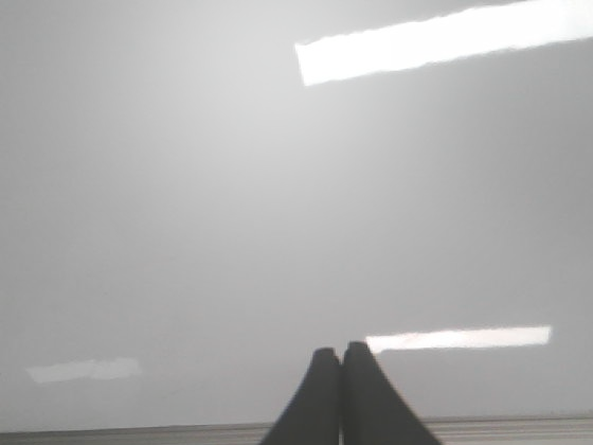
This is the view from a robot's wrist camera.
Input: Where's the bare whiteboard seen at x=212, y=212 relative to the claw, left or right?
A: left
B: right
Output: A
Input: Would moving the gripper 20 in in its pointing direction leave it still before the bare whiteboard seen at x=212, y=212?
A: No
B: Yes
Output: A
